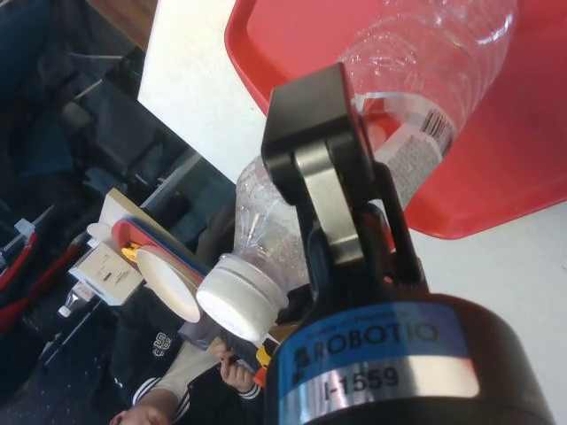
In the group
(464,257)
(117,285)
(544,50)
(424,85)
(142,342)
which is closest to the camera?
(424,85)

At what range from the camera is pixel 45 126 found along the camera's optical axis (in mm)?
1943

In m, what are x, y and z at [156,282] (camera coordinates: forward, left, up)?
(1.350, 0.322, -0.153)

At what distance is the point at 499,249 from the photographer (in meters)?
0.456

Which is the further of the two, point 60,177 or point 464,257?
point 60,177

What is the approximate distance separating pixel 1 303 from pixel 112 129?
1110mm

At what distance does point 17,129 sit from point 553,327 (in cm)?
186.4

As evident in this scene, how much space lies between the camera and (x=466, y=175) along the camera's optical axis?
41.0cm

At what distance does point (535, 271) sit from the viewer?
451mm

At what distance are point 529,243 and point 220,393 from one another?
1.557m

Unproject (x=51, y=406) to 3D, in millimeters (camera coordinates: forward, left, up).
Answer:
(3881, 1667, -1322)

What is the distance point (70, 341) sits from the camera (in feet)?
13.081

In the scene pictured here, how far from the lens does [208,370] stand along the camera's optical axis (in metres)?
1.848

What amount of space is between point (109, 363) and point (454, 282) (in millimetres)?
1641

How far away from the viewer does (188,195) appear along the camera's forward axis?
2.879 metres

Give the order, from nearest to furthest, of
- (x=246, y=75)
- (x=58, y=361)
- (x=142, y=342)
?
(x=246, y=75), (x=142, y=342), (x=58, y=361)

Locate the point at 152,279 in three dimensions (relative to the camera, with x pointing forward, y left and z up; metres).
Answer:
(1.345, 0.330, -0.143)

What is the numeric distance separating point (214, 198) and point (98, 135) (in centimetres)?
108.2

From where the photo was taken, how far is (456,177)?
417 millimetres

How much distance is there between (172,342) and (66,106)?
0.999m

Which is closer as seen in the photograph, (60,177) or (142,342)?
(142,342)

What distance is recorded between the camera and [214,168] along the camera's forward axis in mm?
2481

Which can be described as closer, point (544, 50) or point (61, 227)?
point (544, 50)
